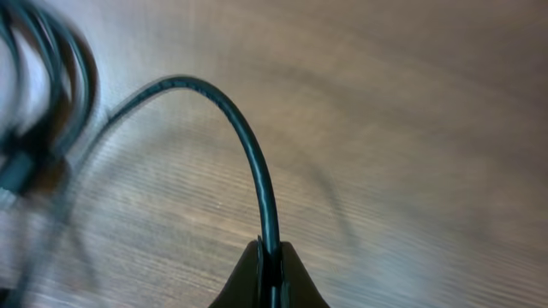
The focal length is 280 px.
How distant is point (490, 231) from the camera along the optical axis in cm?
18.4

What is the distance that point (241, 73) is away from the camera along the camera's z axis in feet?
0.594

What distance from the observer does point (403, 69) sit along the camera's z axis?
0.192 meters

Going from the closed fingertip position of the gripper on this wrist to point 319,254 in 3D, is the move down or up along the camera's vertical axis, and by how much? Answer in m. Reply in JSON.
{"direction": "down", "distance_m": 0.028}

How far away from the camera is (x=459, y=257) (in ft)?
0.591

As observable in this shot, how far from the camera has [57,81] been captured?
16.9 cm

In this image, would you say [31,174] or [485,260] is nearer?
[31,174]

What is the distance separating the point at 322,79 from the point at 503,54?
0.452ft

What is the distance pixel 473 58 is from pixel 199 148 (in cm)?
20.3

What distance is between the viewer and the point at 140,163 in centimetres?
16.9

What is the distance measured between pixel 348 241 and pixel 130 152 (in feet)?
0.480

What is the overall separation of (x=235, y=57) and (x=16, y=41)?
0.134 metres

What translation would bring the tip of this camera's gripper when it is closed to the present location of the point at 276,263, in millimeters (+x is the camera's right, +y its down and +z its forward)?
(2, -1, -10)

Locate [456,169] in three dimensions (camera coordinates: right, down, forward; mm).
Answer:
(126, 11, 187)

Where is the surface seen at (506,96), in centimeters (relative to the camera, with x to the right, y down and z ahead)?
(16.8, -4.1, 19.6)

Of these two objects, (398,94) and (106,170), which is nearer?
(106,170)

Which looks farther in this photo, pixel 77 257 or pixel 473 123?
pixel 473 123

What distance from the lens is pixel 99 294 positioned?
159 millimetres

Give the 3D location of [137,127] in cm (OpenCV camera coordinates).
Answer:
(-8.3, -1.6, 17.1)

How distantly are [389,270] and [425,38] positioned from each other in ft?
0.531

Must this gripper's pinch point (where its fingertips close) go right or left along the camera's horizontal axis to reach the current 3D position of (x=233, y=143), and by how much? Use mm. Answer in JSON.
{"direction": "left", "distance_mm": 24}

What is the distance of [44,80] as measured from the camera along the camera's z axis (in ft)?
0.555

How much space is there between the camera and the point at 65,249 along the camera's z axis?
16.0 centimetres

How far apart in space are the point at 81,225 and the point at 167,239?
0.050 m

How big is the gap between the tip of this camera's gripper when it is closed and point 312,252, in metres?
0.086
